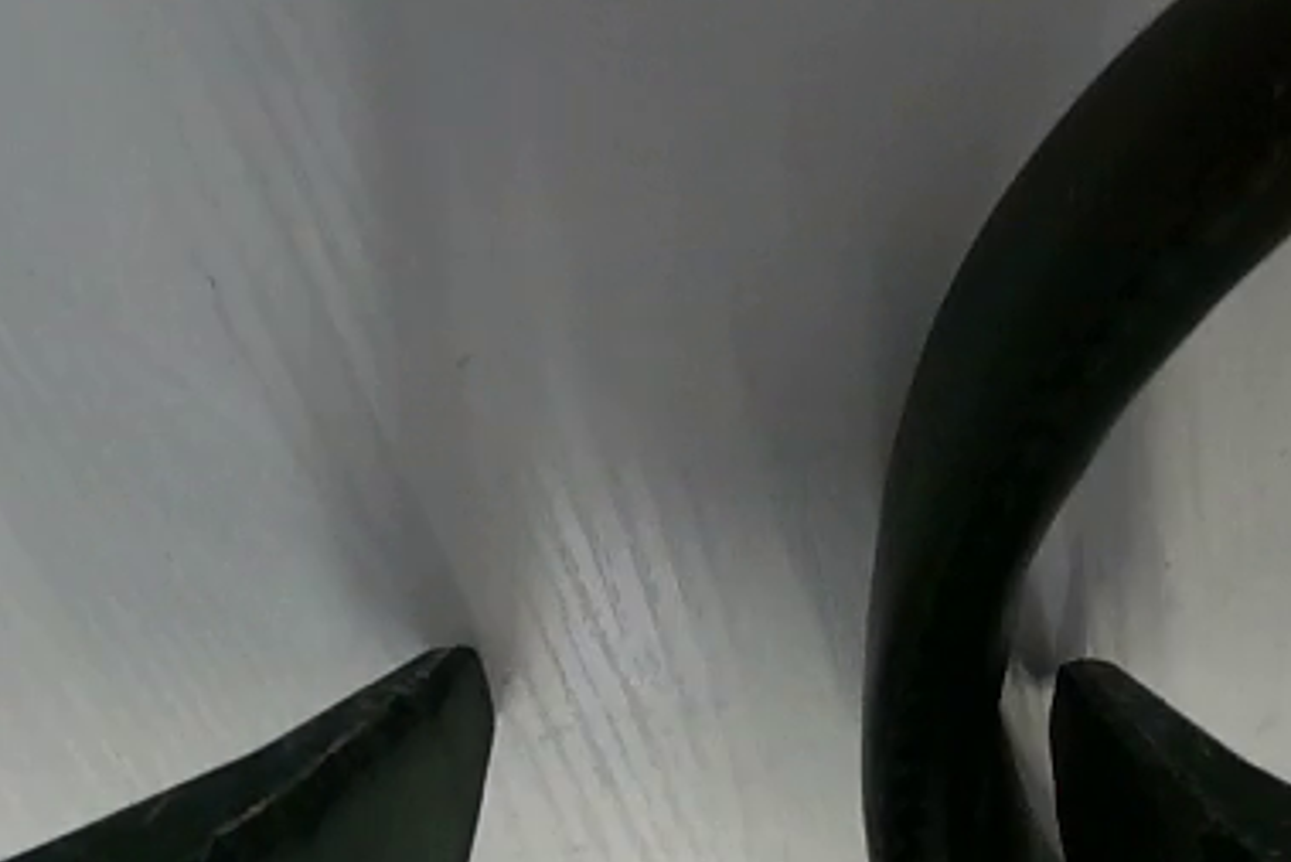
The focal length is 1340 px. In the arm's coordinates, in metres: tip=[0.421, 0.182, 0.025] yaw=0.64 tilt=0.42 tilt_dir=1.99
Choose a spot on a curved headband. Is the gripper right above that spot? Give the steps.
Curved headband: pixel (1112, 284)
Where the gripper would land: (762, 662)
Offset right in the image ≈ 0.022 m
Offset up in the image ≈ 0.057 m
Image right, in the arm's axes = (cos(yaw), sin(yaw)) = (cos(0.64), sin(0.64)) = (0.802, 0.597)
Image up, in the arm's axes = (-sin(yaw), cos(yaw)) = (-0.597, 0.802)
Move = offset right × image right + offset up × image up = 0.022 × (0.802, 0.597) + 0.057 × (-0.597, 0.802) = (-0.016, 0.059) m
New position = tip + move = (0.421, 0.182) + (-0.016, 0.059) = (0.405, 0.241) m
Length of the move = √((-0.016)² + 0.059²) = 0.061 m
Lined up (within 0.02 m)? 0.061 ≥ 0.02, so no
